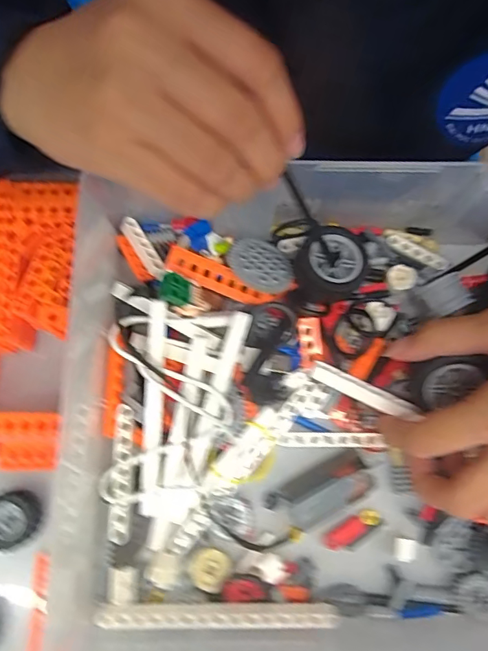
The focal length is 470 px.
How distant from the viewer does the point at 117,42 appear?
16.2 cm

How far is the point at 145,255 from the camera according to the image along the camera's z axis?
0.938ft

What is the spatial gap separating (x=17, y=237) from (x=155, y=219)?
0.264ft

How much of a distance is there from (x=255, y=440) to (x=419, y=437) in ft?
0.293

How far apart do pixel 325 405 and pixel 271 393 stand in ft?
0.109

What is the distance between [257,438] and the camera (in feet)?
0.870

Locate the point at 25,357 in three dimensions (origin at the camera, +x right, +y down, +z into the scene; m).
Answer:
(-0.133, 0.020, 0.286)

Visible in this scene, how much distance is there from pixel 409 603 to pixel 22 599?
0.683 feet

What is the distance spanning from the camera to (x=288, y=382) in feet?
0.894

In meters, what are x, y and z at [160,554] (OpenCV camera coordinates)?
(-0.045, 0.123, 0.251)

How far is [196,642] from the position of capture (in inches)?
9.20

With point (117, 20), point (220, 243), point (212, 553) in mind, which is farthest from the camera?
point (220, 243)

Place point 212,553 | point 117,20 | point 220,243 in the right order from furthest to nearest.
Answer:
point 220,243, point 212,553, point 117,20

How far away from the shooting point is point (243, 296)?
0.279m

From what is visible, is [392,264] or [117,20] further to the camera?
[392,264]

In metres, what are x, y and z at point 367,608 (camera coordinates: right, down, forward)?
(0.066, 0.151, 0.250)

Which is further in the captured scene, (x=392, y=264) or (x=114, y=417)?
(x=392, y=264)

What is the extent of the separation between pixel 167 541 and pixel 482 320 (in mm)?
197

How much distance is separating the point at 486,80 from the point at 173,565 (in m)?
0.318

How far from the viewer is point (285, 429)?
0.268m

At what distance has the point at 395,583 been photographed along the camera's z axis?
0.252 m

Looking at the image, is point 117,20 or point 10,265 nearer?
point 117,20

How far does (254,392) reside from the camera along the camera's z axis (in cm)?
26.3
